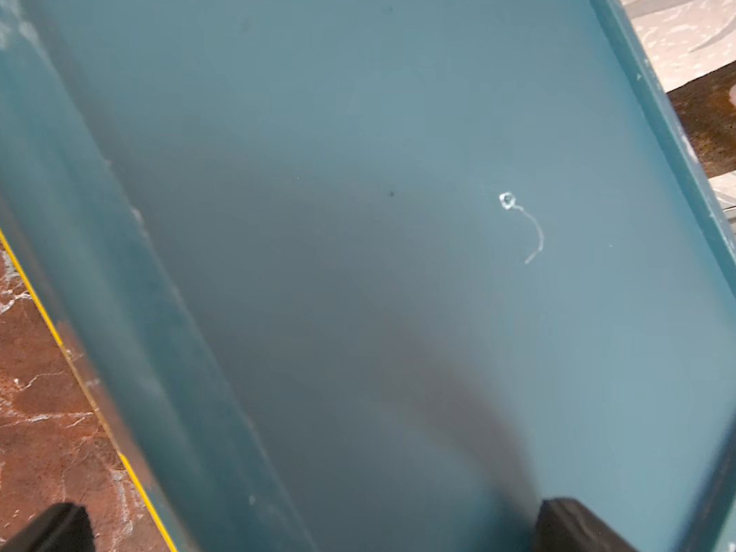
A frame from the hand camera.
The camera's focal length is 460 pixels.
Camera-to-point at (155, 283) range? (in centimetres) -> 6 cm.
is the point at (370, 366) further away than 4 cm from cam -> Yes.
At what distance from the camera does the point at (504, 4) appear? (in centimetres) -> 13 cm.
Given 18 cm, is the point at (482, 56) nearer the camera than that? -> Yes.
Check whether the distance from the camera to the point at (370, 255) exceeds 16 cm. -> No.
